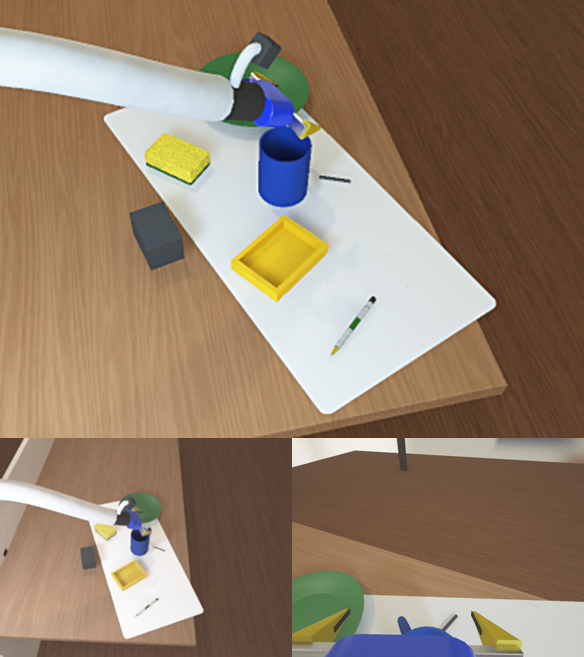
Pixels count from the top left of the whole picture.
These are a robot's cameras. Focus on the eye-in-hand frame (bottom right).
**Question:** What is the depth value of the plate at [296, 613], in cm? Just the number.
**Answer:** 26.3

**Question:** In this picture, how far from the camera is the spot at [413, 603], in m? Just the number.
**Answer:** 0.294

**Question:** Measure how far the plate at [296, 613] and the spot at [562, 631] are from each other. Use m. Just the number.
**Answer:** 0.446

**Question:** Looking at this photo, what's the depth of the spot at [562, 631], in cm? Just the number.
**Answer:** 27.2

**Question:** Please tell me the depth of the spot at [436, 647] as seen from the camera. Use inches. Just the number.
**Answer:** 2.8

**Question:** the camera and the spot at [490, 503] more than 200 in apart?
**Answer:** No

